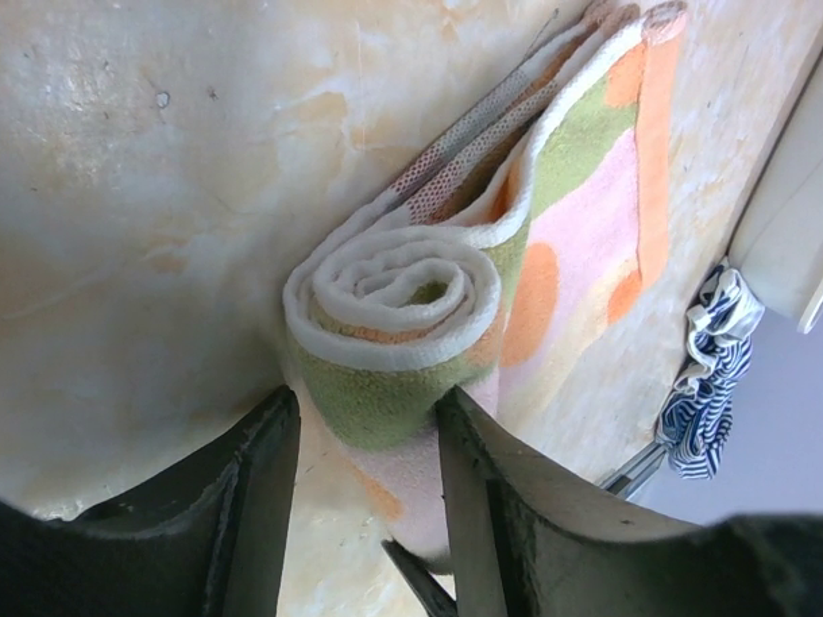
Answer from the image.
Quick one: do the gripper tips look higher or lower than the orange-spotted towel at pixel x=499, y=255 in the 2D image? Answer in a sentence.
The gripper tips are lower in the 2D image.
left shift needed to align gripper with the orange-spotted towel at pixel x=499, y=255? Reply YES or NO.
NO.
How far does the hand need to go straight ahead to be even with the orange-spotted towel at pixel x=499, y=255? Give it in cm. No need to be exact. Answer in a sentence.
Along the tool axis, the orange-spotted towel at pixel x=499, y=255 sits beyond the tool tip by 2 centimeters.
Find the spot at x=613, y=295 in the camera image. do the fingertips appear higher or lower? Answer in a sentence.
The fingertips are lower in the camera image.
